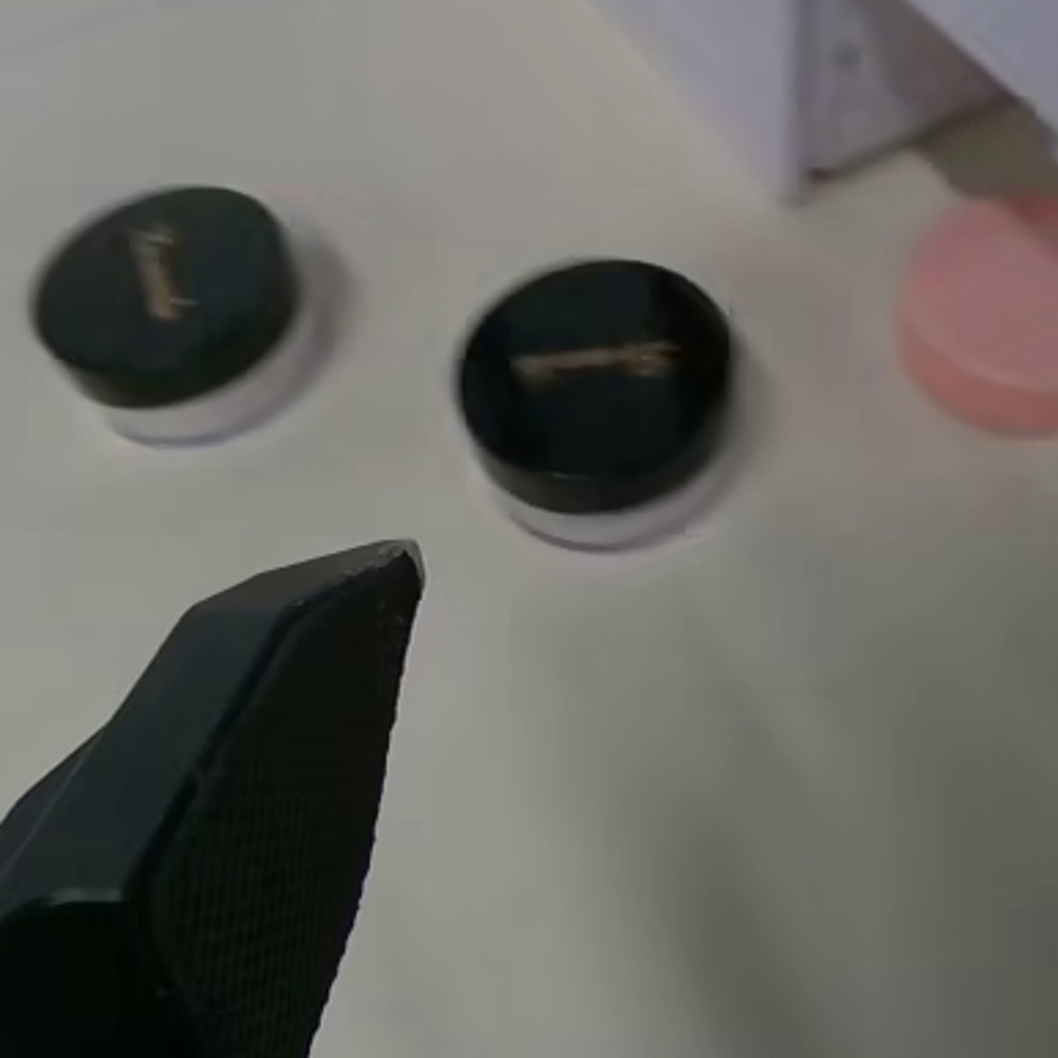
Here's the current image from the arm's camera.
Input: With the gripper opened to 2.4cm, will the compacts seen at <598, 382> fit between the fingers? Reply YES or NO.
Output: NO
